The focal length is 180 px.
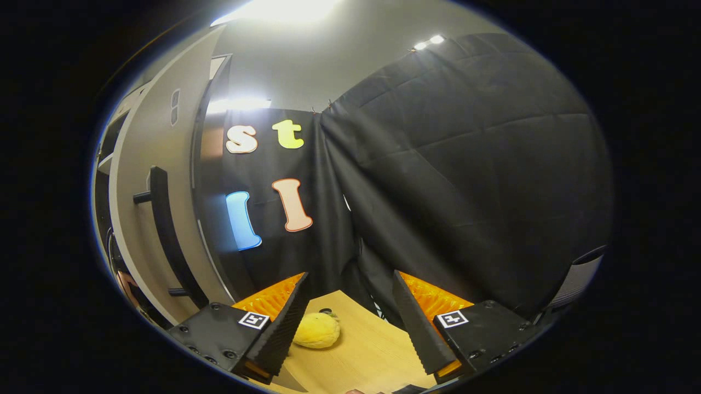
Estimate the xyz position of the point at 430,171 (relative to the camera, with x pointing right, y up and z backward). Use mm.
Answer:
(286, 124, -578)

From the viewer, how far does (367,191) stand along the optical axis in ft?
2.824

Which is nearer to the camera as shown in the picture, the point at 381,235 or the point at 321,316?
the point at 321,316

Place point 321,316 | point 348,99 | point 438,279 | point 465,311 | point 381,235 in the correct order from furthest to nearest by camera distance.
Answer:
point 348,99 → point 381,235 → point 438,279 → point 321,316 → point 465,311

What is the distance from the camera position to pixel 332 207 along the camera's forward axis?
0.977 meters

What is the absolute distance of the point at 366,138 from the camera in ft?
2.672

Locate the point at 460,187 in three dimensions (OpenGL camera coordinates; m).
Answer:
(0.363, 0.050, -0.500)

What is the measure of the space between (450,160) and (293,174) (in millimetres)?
777

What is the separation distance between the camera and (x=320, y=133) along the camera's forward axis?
1.141 m

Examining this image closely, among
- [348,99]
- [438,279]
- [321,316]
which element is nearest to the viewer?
[321,316]

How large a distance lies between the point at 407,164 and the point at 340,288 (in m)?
0.809

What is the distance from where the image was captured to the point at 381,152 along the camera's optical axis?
2.431 ft

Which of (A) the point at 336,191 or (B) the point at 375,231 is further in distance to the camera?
(A) the point at 336,191

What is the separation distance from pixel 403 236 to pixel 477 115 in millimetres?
615

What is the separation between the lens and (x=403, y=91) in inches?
24.01

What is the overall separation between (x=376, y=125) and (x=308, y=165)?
481 mm

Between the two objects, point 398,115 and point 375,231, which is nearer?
point 398,115

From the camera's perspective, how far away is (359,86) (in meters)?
0.845

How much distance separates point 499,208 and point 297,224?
33.69 inches

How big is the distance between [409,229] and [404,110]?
57.5 cm

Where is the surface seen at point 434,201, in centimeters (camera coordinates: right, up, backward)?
(29.7, 0.0, -57.7)

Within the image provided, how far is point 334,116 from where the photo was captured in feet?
3.445

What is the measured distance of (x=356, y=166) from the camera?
90.9 cm
